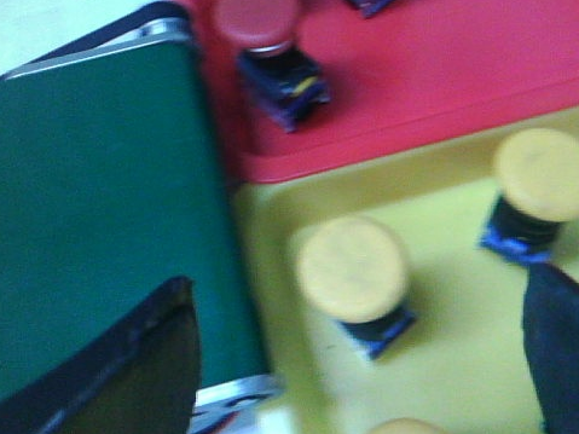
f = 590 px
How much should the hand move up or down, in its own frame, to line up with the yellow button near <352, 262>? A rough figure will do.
Down by 4 centimetres.

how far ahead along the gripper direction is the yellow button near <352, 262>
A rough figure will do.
Roughly 8 centimetres.

